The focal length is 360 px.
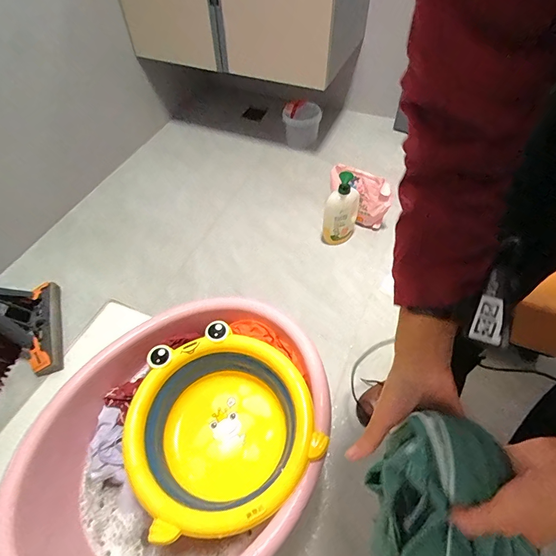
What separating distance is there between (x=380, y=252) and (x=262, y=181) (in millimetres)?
547

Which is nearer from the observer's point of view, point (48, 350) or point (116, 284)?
point (48, 350)

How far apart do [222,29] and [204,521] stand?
1273 millimetres

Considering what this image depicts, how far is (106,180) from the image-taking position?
138.2 cm

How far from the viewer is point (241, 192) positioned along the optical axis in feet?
4.446

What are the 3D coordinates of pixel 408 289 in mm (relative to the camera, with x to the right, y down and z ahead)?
(120, 11, 336)

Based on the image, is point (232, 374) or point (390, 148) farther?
point (390, 148)

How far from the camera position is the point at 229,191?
137.3cm

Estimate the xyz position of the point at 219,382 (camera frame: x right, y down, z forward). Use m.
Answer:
(-0.113, 0.200, 0.697)

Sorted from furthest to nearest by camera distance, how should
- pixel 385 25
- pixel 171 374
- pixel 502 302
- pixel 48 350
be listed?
pixel 385 25 > pixel 48 350 > pixel 171 374 > pixel 502 302

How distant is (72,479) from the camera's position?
68.5cm

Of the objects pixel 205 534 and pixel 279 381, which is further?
pixel 279 381

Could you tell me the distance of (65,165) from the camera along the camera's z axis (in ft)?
3.855

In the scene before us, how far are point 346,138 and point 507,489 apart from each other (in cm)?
144.1

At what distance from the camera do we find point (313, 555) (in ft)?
2.418

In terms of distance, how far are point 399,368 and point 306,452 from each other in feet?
0.905

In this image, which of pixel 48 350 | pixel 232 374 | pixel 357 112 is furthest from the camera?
pixel 357 112

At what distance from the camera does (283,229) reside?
1.277 metres

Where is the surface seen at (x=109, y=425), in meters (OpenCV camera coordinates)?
(-0.303, 0.266, 0.656)

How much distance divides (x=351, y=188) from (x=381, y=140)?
23.48 inches

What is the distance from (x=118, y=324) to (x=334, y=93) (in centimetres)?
124.8

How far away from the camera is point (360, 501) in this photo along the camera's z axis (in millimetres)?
787

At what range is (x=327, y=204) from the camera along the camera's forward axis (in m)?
1.098
